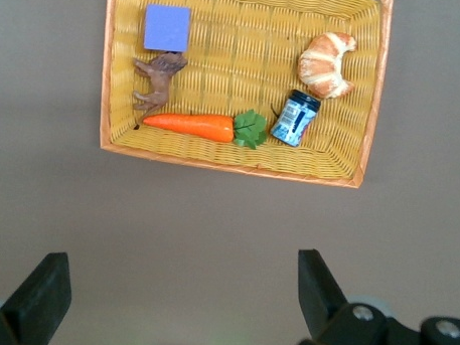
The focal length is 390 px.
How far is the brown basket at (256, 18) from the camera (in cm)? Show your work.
Real size ≈ 39.0 cm
Opposite edges: (105, 50), (380, 89)
Size in the image = √((380 - 105)² + (89 - 50)²) = 278 px
Depth = focal length · real size / size in the image = 390 · 39.0 / 278 = 54.7 cm
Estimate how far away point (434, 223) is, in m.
0.64
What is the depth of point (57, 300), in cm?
13.9
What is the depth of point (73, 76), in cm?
61.7
